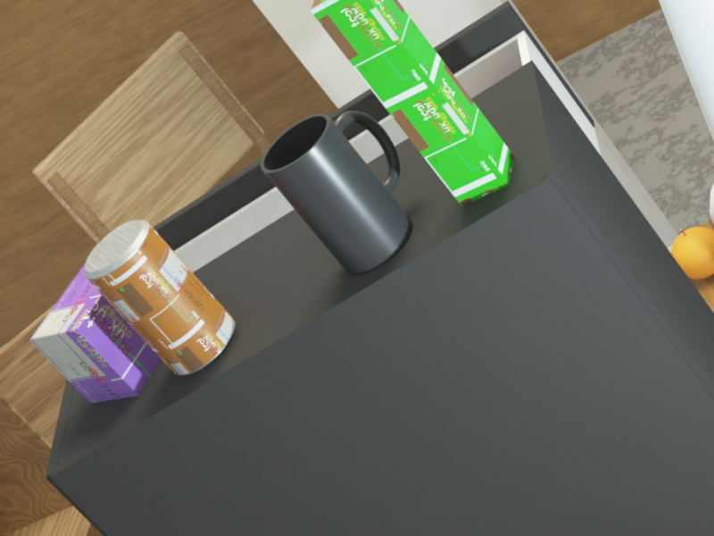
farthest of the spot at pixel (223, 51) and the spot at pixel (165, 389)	the spot at pixel (223, 51)
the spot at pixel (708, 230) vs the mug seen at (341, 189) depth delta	2 ft
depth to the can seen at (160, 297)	5 ft
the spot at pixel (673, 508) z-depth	5 ft
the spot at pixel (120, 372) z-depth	5 ft
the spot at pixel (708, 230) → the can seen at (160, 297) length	3 ft
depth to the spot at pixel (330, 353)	5 ft
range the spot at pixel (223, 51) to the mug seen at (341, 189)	11 ft
